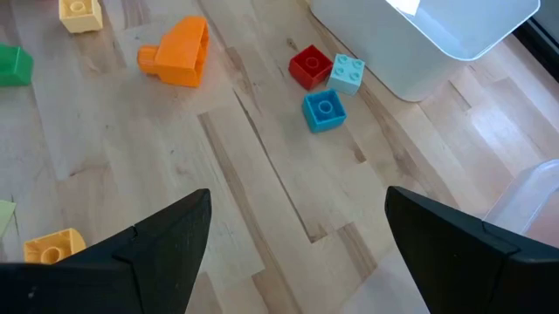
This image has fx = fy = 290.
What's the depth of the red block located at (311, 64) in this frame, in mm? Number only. 291
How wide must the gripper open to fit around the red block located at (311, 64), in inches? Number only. 1.4
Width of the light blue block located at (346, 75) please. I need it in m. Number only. 0.030
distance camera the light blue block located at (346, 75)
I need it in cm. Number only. 28.7
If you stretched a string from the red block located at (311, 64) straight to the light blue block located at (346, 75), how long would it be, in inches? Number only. 1.5
